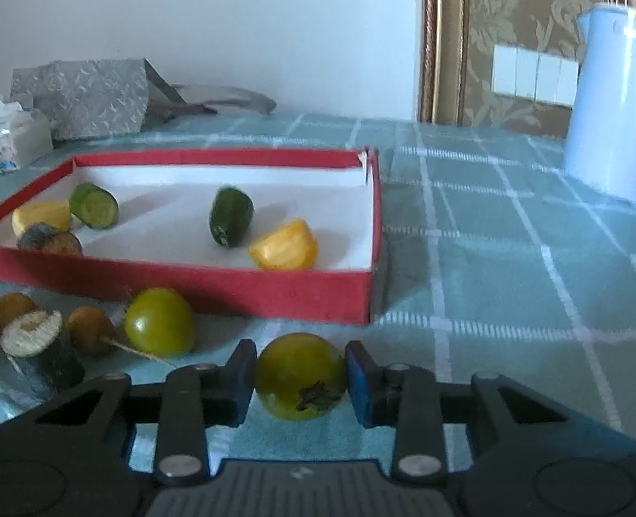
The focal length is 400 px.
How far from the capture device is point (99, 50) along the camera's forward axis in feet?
2.55

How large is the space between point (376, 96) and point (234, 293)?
671 millimetres

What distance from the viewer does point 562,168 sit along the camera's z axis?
45.6cm

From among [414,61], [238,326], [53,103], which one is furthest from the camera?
[414,61]

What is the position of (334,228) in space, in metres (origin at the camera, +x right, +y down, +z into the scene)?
(0.012, -0.022, 0.301)

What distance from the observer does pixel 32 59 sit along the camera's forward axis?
0.80m

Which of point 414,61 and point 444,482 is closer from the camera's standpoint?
point 444,482

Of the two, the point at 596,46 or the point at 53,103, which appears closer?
the point at 596,46

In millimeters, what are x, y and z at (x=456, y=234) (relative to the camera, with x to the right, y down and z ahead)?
(107, -18, 304)

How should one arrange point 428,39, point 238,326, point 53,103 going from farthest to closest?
point 428,39, point 53,103, point 238,326

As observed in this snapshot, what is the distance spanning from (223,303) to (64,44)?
98.1 cm

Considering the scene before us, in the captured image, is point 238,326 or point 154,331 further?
point 238,326

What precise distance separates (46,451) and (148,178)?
0.37 metres

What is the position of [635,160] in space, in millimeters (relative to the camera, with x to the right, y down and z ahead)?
(376, -111, 363)

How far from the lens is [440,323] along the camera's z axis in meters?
0.22

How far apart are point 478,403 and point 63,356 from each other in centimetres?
17.0

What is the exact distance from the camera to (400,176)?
1.334ft

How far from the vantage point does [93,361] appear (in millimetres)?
182

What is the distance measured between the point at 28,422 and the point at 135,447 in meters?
0.09

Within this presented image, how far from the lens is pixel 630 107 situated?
347mm

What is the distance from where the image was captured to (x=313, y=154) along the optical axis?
360 mm

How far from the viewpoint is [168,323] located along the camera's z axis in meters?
0.18

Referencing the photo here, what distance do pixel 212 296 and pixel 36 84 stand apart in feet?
1.94
